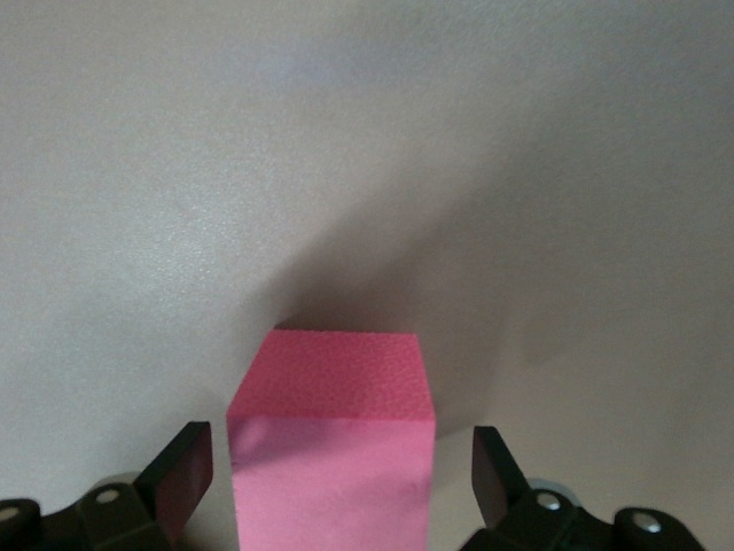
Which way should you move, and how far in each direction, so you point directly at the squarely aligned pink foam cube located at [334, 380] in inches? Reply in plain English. To center the squarely aligned pink foam cube located at [334, 380] on the tool axis, the gripper moves 0.1 in left and 1.2 in up.
